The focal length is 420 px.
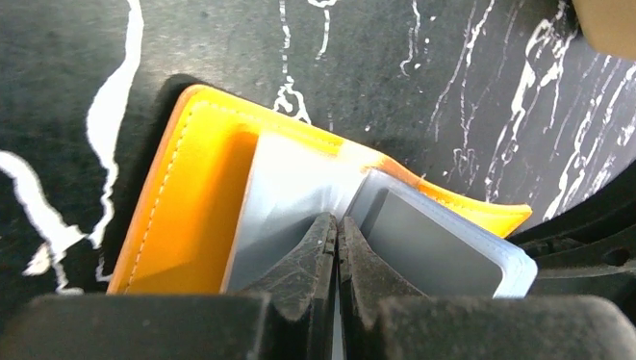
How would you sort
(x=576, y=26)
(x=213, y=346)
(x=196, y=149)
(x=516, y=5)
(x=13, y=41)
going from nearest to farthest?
(x=213, y=346)
(x=13, y=41)
(x=196, y=149)
(x=516, y=5)
(x=576, y=26)

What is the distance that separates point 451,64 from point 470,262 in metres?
0.085

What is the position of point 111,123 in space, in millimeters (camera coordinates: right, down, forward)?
(-44, -12, 91)

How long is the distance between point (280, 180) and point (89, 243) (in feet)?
0.164

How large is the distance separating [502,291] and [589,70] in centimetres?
22.7

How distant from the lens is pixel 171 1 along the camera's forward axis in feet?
0.287

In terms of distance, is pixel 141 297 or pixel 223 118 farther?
pixel 223 118

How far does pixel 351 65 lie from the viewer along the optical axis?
0.417ft

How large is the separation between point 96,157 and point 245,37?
44 millimetres

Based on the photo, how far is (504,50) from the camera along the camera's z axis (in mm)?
181

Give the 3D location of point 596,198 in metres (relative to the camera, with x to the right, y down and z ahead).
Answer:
(0.123, 0.008, 0.176)

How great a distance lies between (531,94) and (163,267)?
0.204 metres

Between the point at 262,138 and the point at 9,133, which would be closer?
the point at 9,133

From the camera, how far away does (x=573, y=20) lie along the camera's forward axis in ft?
0.701

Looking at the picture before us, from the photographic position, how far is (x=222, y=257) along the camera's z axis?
122mm

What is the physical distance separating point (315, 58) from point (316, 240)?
0.167ft

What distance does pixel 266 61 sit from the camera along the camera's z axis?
4.25 inches

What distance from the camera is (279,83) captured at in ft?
0.372

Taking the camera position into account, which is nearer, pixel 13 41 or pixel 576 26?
pixel 13 41

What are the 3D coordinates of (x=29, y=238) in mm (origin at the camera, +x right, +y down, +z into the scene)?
(-61, 12, 91)

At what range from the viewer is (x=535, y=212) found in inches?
12.49

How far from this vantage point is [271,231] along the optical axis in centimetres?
12.5

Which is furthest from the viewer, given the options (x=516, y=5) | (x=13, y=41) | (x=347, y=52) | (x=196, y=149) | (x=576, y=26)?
(x=576, y=26)
